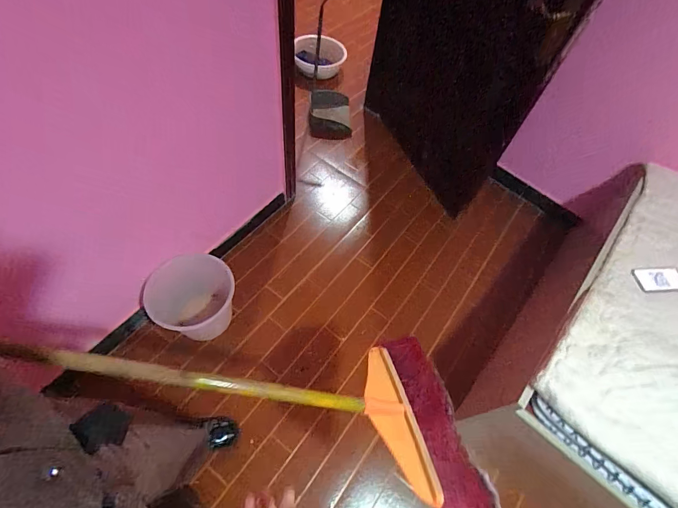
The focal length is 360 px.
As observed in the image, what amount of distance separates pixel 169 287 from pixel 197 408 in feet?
1.303

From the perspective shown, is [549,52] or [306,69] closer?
[549,52]

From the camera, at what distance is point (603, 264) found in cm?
106.5

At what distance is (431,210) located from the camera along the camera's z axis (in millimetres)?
1609

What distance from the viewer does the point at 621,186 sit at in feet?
4.850

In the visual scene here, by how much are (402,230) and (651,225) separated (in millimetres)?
863

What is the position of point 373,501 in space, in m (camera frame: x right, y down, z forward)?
(0.109, 0.786, 1.143)

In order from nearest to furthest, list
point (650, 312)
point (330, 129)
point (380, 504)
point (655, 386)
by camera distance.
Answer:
point (655, 386) → point (650, 312) → point (380, 504) → point (330, 129)

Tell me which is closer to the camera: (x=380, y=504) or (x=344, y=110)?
(x=380, y=504)

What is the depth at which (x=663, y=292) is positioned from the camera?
100.3 cm

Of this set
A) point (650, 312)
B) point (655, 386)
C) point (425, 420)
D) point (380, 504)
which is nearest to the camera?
point (425, 420)

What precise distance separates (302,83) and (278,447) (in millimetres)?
1859

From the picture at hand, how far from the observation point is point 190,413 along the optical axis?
115.1 cm

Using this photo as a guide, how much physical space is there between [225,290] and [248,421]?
443 mm

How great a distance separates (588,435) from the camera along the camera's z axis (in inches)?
31.66

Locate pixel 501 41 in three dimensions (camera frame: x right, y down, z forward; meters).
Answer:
(0.527, -0.694, 1.131)

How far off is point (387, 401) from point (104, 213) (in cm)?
94.5

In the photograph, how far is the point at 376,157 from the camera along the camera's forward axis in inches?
71.25

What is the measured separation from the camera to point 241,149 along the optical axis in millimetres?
1242

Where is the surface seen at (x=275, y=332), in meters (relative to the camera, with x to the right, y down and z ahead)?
(-0.234, 0.290, 1.330)

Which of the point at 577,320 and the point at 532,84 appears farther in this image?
the point at 532,84

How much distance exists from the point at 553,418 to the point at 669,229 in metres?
0.777

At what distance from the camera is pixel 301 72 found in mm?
1990
